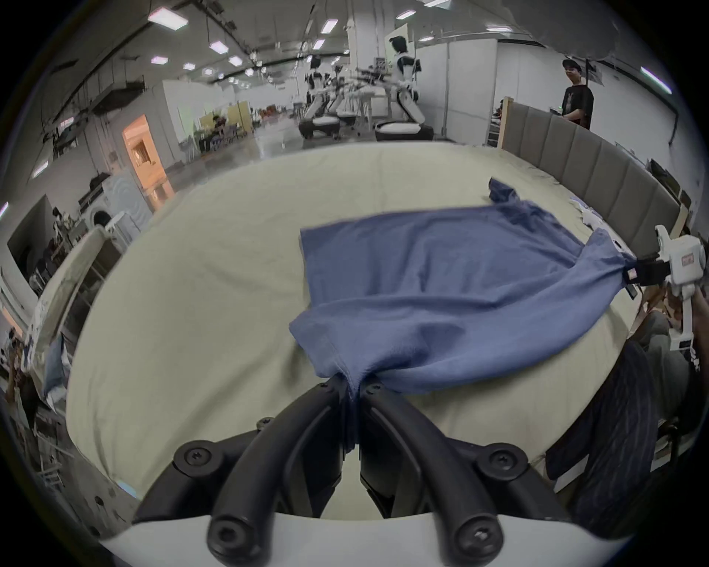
depth of the spot at column 486, row 200: 44 cm
deeper of the spot at column 244, row 156 and the spot at column 503, row 439: the spot at column 244, row 156
which farther the spot at column 219, row 218 vs the spot at column 334, row 102: the spot at column 334, row 102
the spot at column 278, row 199 depth value: 48 cm
the spot at column 398, row 149 distance to camera: 76 cm
straight-line distance the spot at column 486, row 200 to the spot at column 219, row 218: 69 cm
